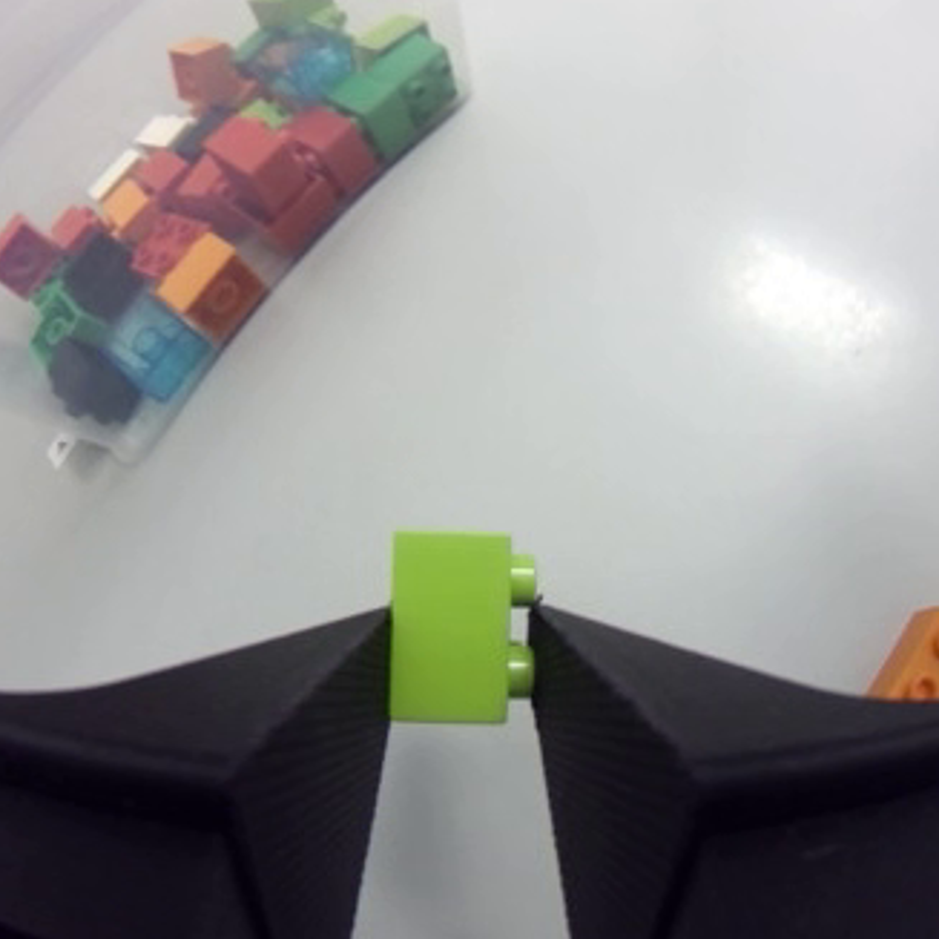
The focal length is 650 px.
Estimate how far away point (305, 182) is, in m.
0.23
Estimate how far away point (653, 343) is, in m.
0.21
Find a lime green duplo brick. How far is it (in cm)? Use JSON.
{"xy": [455, 627], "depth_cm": 10.4}
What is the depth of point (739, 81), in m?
0.24
